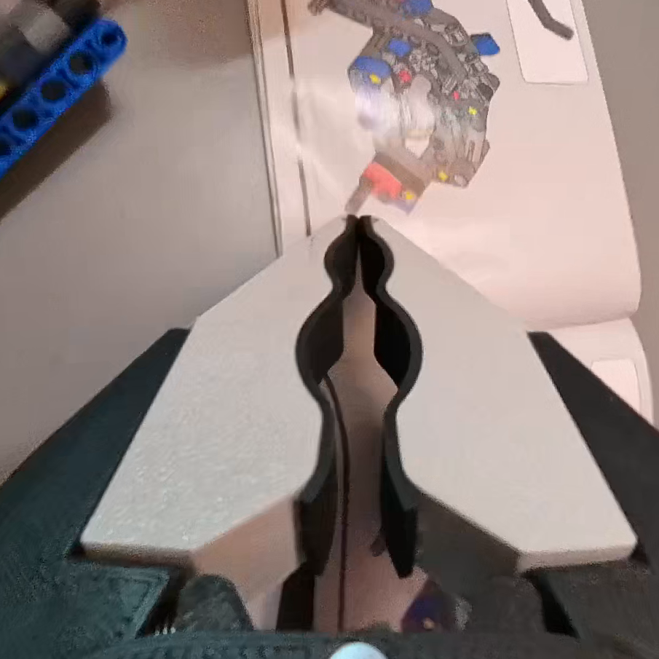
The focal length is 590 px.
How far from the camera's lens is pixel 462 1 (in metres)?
0.166

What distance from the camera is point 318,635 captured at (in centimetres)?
5.6

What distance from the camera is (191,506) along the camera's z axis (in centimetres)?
7.1

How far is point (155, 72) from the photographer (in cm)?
14.5

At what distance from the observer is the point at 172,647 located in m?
0.055

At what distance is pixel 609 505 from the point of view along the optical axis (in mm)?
69

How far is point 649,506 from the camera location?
69 millimetres

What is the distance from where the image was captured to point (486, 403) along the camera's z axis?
0.269 ft

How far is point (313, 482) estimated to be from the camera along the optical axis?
73 mm
